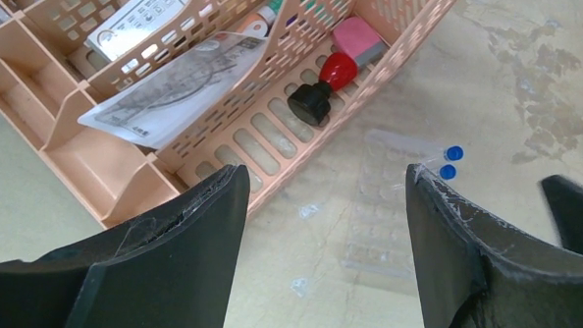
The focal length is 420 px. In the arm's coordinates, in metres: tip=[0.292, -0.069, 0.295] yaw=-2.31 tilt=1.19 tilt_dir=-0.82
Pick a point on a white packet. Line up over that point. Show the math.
White packet: at (149, 113)
Where the gripper would land: (283, 225)
Gap right in the image ≈ -0.109 m
Gap up in the image ≈ 0.072 m
Image right, in the arm's axes = (cos(yaw), sin(yaw)) = (cos(-2.31), sin(-2.31)) = (-0.674, -0.739)
Image up, in the arm's axes = (-sin(yaw), cos(yaw)) = (0.739, -0.674)
Move = gap right × image right + gap up × image up = -0.109 × (-0.674, -0.739) + 0.072 × (0.739, -0.674) = (0.127, 0.032) m
Goal = tip + move = (0.292, -0.069) + (0.127, 0.032) = (0.419, -0.037) m
Distance to move = √(0.127² + 0.032²) = 0.131 m
Lined up to begin with (within 0.02 m)? 0.131 ≥ 0.02, so no
